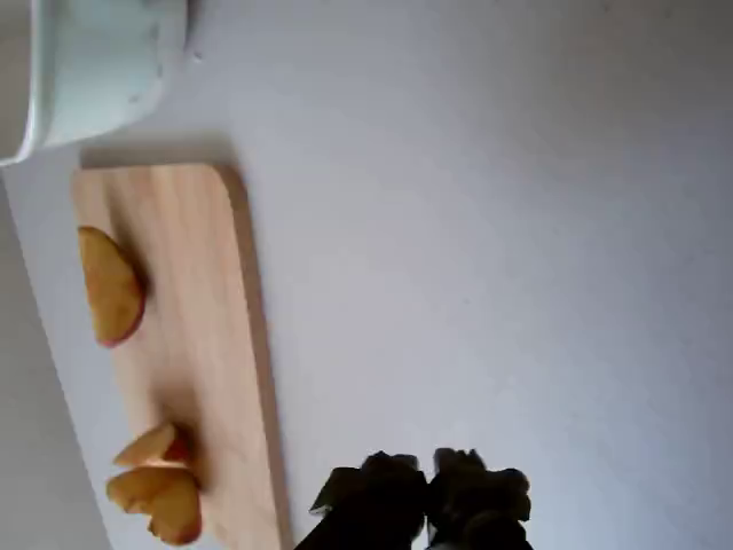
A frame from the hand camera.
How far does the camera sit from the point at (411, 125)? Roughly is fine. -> 12 centimeters.
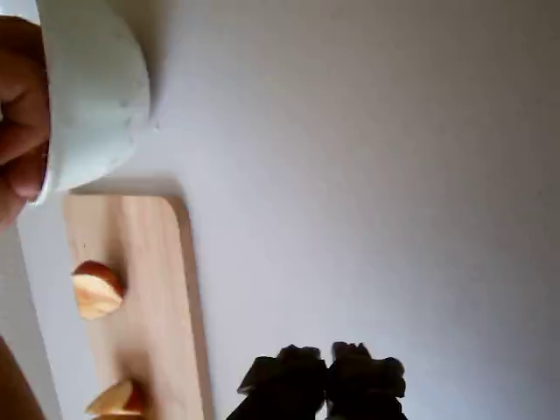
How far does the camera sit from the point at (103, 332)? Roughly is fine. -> 26 centimeters.
